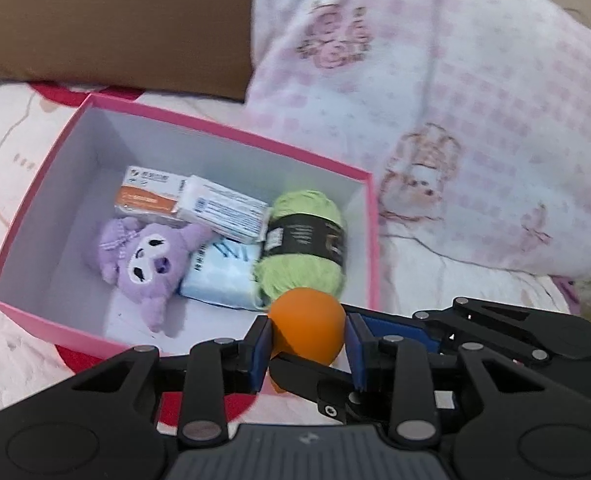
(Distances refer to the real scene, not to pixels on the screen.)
The spot at pixel (474, 70) lies at a distance from the spot at pixel (312, 133) of about 20.4 centimeters.
The depth of the spot at pixel (34, 23) is 30.7 centimeters.
Measured in 3D, the distance from the spot at pixel (454, 228) to the spot at pixel (8, 105) is 62.1 centimeters.
The camera depth at the spot at pixel (474, 70) is 35.0 centimeters.
The spot at pixel (454, 228) lies at roughly 44.6 centimeters from the camera.
